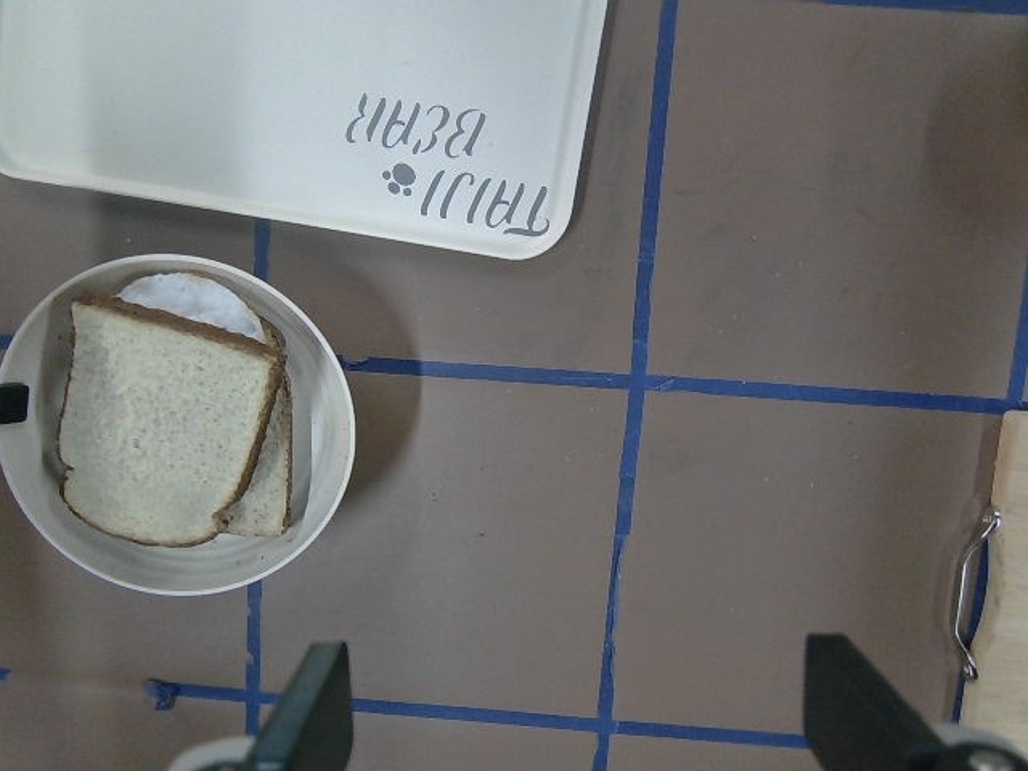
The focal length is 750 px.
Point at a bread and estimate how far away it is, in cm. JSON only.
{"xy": [169, 400], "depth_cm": 41.7}
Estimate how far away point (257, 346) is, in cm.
42.6
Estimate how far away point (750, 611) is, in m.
0.496
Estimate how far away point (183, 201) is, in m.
0.467
